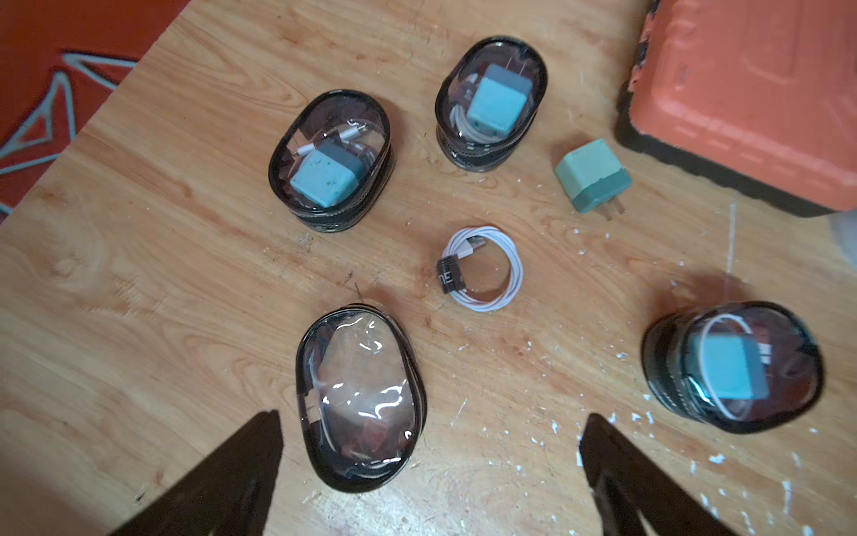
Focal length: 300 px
**is the empty pouch at (361, 395) more right than the gripper fingers
Return a boolean.**
False

**How far ahead of the fingertips, along the approach axis, is the outermost filled pouch at (732, 367)?**
Roughly 8.9 cm

**Forward distance along the gripper's axis, fingertips to the empty pouch at (361, 395)?**
Roughly 9.3 cm

